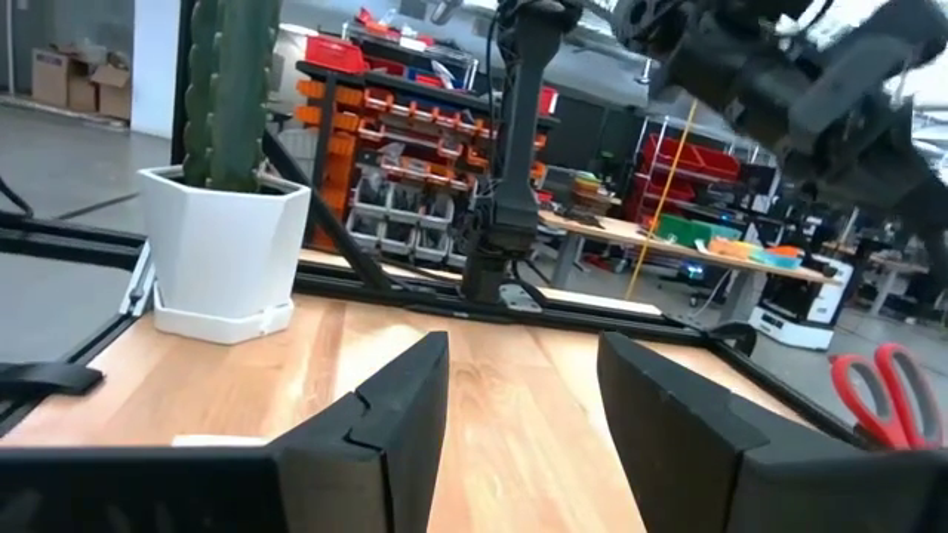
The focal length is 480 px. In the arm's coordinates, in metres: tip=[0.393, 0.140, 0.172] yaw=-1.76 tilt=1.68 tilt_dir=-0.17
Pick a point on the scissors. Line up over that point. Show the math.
Scissors: pixel (907, 434)
Going straight down, the gripper lands: below the picture
Offset right in the picture ≈ 0.293 m
Offset up in the picture ≈ 0.174 m
Picture right, in the arm's axes = (cos(yaw), sin(yaw)) = (cos(-1.76), sin(-1.76)) = (-0.188, -0.982)
Picture up, in the arm's axes = (-sin(yaw), cos(yaw)) = (0.982, -0.188)
Move = offset right × picture right + offset up × picture up = 0.293 × (-0.188, -0.982) + 0.174 × (0.982, -0.188) = (0.116, -0.320) m
Goal = tip + move = (0.393, 0.140) + (0.116, -0.320) = (0.509, -0.180) m
Distance to move = √(0.116² + (-0.320)²) = 0.340 m
Lined up before moving (within 0.02 m)? 0.340 ≥ 0.02, so no
